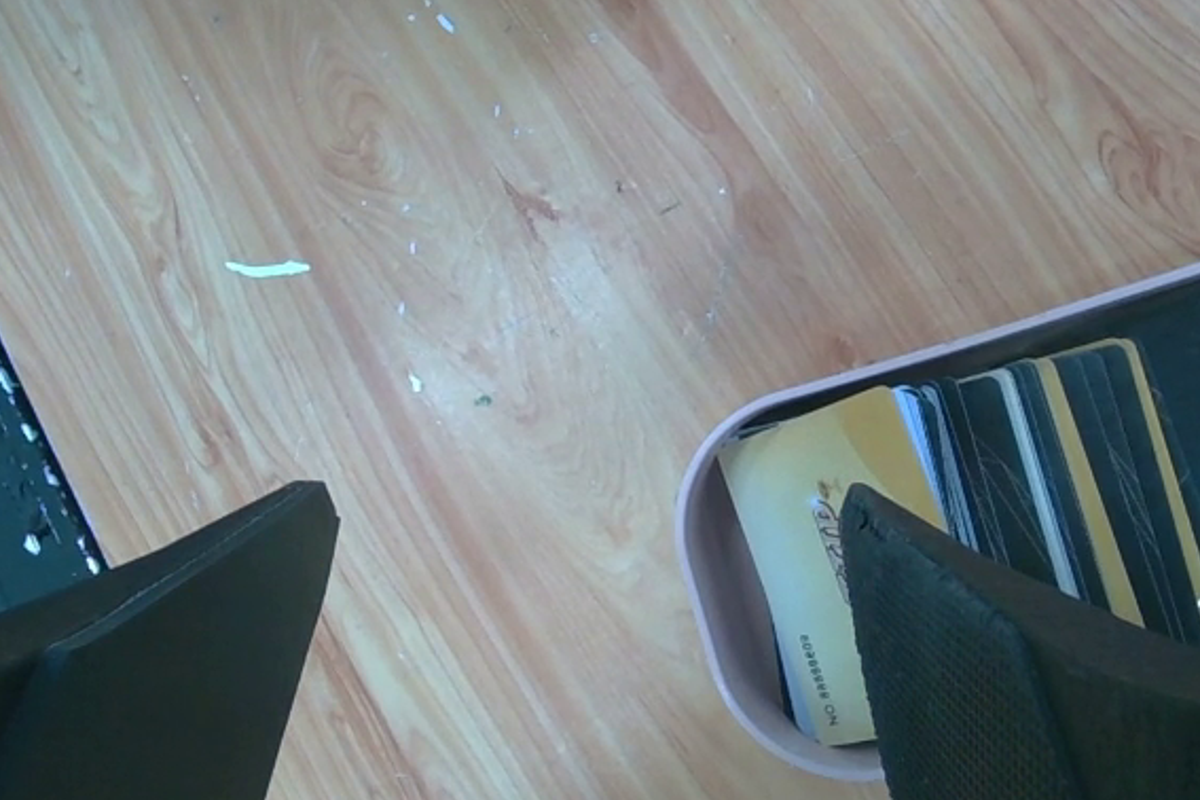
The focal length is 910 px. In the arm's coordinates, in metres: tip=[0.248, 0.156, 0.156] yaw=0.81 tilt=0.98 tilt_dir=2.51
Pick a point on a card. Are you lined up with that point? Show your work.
Card: at (841, 447)
Going straight down, the gripper lands at: (679, 492)
Gap right in the image ≈ 0.048 m
Gap up in the image ≈ 0.012 m
Image right, in the arm's axes = (cos(yaw), sin(yaw)) = (cos(0.81), sin(0.81)) = (0.689, 0.724)
Image up, in the arm's axes = (-sin(yaw), cos(yaw)) = (-0.724, 0.689)
Move = gap right × image right + gap up × image up = 0.048 × (0.689, 0.724) + 0.012 × (-0.724, 0.689) = (0.024, 0.043) m
New position = tip + move = (0.248, 0.156) + (0.024, 0.043) = (0.272, 0.199) m
Length of the move = √(0.024² + 0.043²) = 0.049 m
Lined up (within 0.02 m)? 0.049 ≥ 0.02, so no
